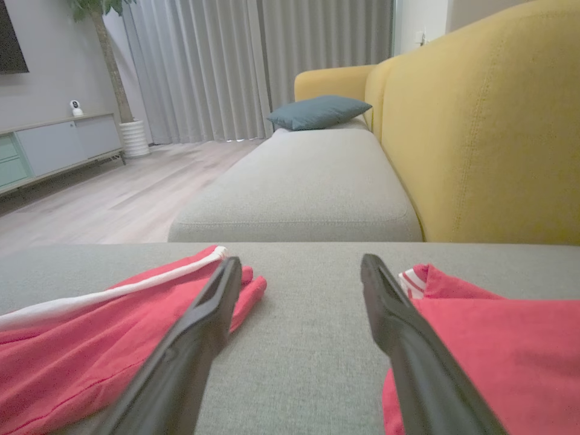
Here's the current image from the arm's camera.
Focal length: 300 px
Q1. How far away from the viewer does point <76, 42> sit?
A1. 288.7 cm, roughly.

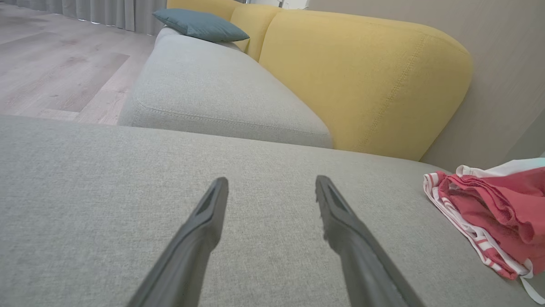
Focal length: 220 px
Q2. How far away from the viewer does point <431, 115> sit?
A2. 63.3 cm, roughly.

